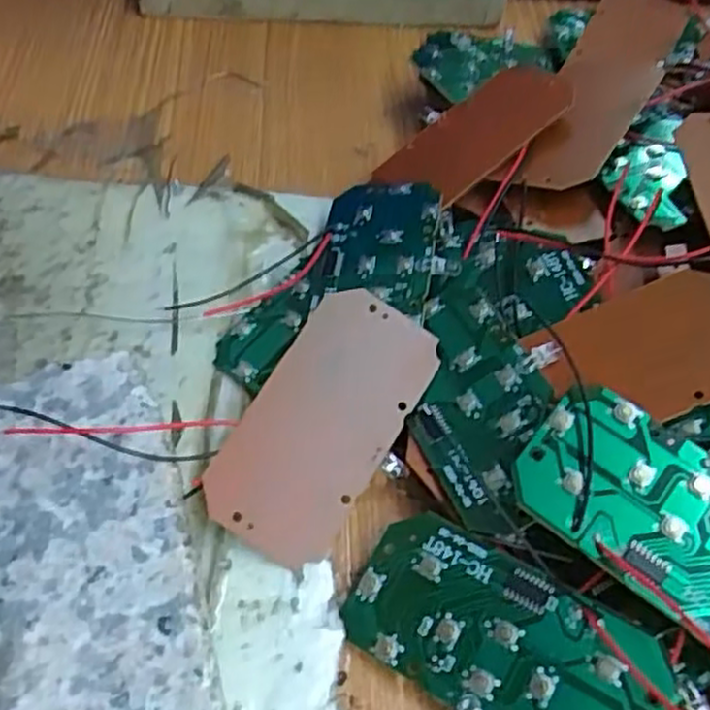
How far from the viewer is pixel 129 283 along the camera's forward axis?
24.4 centimetres

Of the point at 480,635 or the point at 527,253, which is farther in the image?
the point at 527,253

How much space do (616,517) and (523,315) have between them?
0.07 metres

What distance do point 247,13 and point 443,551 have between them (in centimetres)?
25.3

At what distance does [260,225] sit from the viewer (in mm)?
263

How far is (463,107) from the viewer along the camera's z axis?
0.27 metres

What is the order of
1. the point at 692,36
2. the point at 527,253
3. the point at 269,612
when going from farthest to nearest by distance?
1. the point at 692,36
2. the point at 527,253
3. the point at 269,612

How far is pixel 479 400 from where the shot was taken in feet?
0.67

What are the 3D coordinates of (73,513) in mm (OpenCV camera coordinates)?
(-69, 39, 184)

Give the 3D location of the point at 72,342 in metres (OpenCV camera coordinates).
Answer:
(-0.086, -0.004, 0.230)

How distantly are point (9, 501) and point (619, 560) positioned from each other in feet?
0.48

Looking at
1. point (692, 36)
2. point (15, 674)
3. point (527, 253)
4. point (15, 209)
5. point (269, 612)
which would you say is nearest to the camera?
point (15, 674)

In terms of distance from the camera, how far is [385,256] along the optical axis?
0.24m

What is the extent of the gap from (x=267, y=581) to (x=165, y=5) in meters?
0.25

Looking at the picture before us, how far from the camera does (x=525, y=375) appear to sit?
20.3 centimetres

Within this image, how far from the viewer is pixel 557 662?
175 millimetres

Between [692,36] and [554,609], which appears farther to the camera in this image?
[692,36]

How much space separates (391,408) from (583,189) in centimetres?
9.9

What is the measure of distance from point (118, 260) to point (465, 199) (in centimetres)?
11.7

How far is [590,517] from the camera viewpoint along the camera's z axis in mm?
177

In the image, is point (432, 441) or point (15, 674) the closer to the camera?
point (15, 674)

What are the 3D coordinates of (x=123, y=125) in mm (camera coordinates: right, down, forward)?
(-89, -88, 290)

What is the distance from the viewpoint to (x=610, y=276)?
0.21 meters
